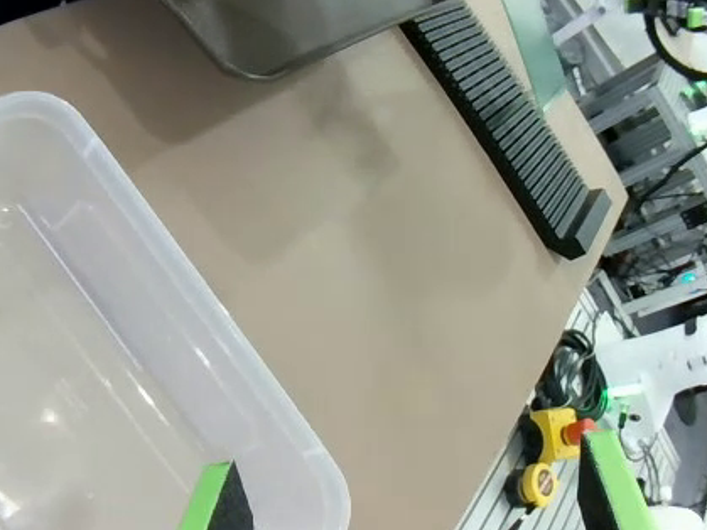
[INFO] measured depth of point [24, 443]: 34 cm
[INFO] camera range to point [294, 356]: 50 cm
[INFO] point [400, 260] compared to point [134, 390], nearer: Point [134, 390]
[INFO] point-to-point distance point [199, 412]–point [110, 201]: 16 cm
[INFO] which farther point [110, 201] vs point [326, 254]: Point [326, 254]
